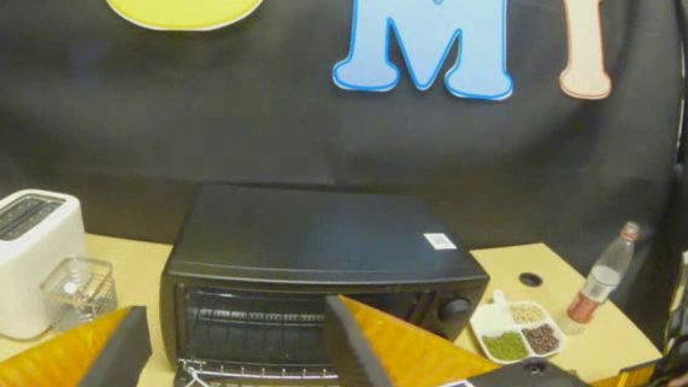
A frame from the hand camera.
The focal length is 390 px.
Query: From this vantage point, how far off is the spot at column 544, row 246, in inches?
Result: 32.9 in
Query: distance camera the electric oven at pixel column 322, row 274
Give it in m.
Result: 0.371 m
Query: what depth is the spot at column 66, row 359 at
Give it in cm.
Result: 8.7 cm
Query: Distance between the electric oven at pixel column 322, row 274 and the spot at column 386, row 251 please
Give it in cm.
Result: 9.0 cm
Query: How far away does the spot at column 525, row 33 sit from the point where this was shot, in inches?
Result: 25.4 in
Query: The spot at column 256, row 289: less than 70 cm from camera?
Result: yes
